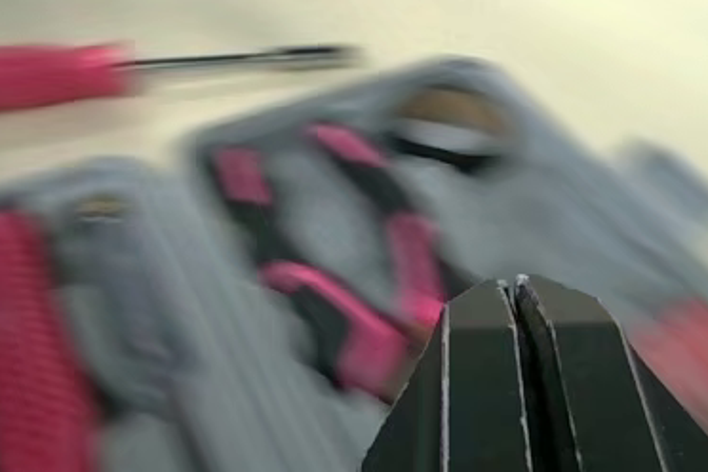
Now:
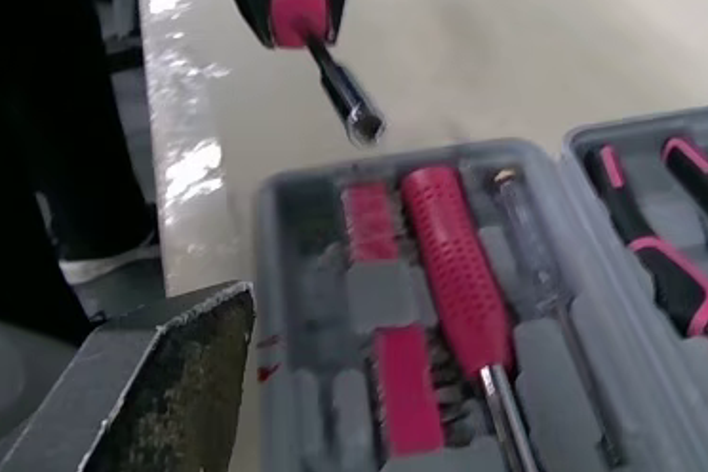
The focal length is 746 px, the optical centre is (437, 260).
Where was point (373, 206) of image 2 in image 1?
out of view
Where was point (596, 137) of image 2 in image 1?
[227, 136]
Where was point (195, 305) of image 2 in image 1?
on the gripper
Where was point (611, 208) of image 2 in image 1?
[251, 231]
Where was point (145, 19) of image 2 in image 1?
out of view
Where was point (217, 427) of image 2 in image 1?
on the gripper
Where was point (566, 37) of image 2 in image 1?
[205, 14]
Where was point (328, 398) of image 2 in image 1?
out of view
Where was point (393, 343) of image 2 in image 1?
out of view
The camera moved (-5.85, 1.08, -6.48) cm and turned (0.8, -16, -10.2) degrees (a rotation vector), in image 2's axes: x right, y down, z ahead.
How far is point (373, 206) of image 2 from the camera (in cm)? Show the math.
Match in image 1: out of view, so can't triangulate
Estimated depth ≈ 28.8 cm
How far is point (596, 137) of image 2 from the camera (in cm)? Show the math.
Match in image 1: (227, 136)
Lens distortion: small
Corrected for the turn = (227, 136) rotated by (-0.8, 16, 10.2) degrees = (463, 135)
Shift in x = 463 - 596 = -133 px
Pixels from centre = 463 - 437 = 26 px
Depth = (focal length · move right - pixels from centre · move ahead) / shift = (746 · (-5.85) - 26 · (-6.48)) / (-133) = (-4364.1 - (-168.48)) / (-133) = -4195.62 / (-133) = 31.5 cm
